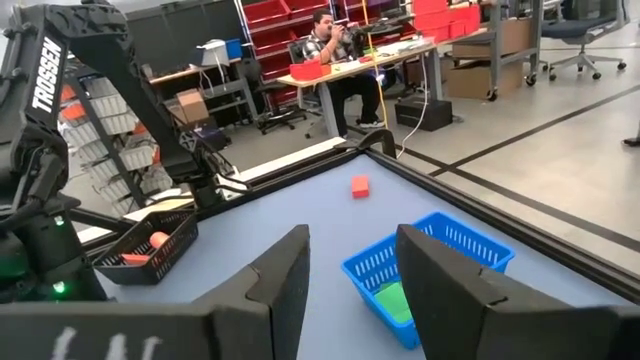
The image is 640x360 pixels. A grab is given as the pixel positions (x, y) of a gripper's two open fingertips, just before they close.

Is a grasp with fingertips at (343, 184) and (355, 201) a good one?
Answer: No

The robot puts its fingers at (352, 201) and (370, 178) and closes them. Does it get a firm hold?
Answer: Yes

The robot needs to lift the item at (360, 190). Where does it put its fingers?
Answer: [[348, 190], [373, 186]]

